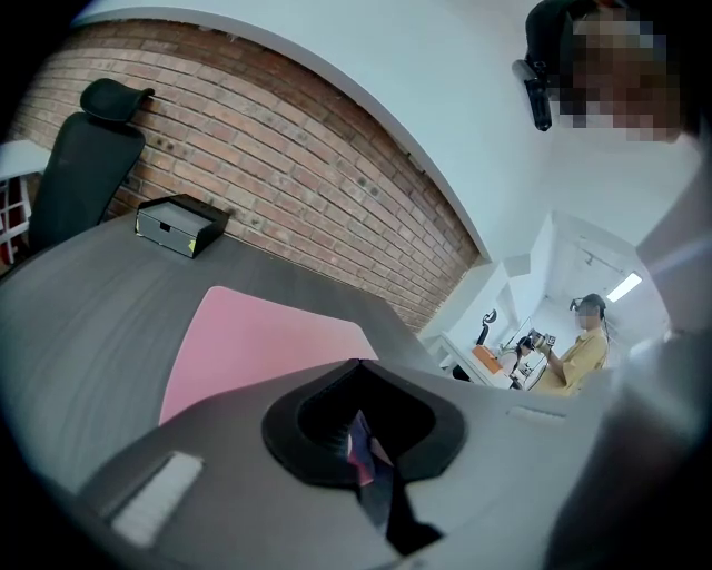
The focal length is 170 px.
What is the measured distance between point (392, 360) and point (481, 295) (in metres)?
1.104

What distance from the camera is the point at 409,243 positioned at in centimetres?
88.7

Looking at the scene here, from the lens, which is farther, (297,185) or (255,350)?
(297,185)

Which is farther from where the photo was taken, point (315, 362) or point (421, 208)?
point (421, 208)

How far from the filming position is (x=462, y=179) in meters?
0.639

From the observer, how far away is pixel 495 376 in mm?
932

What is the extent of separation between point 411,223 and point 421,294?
535 millimetres

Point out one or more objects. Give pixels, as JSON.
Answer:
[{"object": "small black box", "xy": [178, 225]}, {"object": "black chair", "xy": [83, 156]}]

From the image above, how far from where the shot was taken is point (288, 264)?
0.654 meters

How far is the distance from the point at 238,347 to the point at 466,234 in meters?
1.322

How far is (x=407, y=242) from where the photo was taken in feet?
2.878

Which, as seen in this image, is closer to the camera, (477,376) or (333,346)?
(333,346)

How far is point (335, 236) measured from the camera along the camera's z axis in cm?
71.6

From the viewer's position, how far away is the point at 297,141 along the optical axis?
1.572ft

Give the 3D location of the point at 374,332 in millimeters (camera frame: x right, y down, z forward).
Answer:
(59, 184, 585)

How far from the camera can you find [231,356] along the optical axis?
0.726 feet

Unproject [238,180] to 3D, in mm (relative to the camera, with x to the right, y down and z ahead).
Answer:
(-421, -354, 469)

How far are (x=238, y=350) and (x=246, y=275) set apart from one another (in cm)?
25.3
